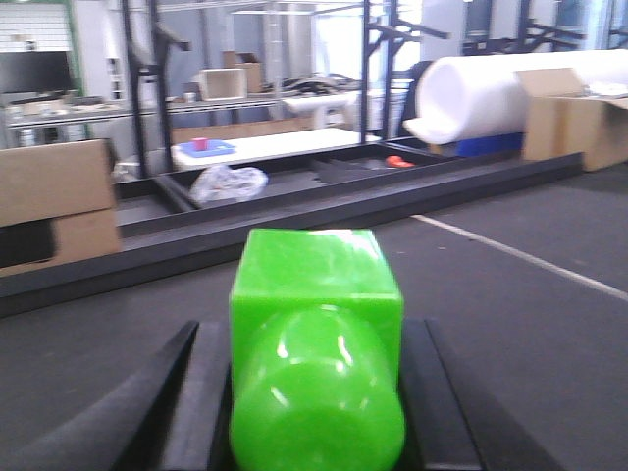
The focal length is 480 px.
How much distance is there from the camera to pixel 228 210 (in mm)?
1254

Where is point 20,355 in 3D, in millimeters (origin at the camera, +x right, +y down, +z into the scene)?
(-433, 218, 745)

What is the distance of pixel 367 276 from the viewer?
0.11 metres

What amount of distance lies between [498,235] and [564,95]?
982 mm

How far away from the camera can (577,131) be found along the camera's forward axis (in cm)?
168.6

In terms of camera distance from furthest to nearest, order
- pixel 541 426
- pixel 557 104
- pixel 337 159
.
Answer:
pixel 337 159
pixel 557 104
pixel 541 426

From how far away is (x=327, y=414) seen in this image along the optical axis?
0.08m

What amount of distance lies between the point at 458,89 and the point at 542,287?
3.876 feet

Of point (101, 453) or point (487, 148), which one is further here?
point (487, 148)

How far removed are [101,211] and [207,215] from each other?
1.218 ft

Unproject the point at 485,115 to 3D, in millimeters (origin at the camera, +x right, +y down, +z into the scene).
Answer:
(711, -385, 1889)

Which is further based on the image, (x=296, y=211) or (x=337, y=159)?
(x=337, y=159)

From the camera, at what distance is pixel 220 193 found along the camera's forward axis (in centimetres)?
163.0

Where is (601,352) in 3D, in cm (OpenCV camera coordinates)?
(43.3, 20.2, 70.5)

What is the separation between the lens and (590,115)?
163.9cm

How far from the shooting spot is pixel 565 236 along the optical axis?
110.1 centimetres

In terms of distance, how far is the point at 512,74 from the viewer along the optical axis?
6.163ft

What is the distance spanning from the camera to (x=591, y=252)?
101.7 centimetres

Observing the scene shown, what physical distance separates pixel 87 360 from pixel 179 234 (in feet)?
1.43

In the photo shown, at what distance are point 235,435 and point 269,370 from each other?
0.042ft

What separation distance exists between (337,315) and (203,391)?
1.20 inches

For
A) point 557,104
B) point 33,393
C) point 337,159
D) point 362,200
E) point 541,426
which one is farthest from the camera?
point 337,159

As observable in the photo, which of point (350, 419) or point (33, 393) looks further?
point (33, 393)
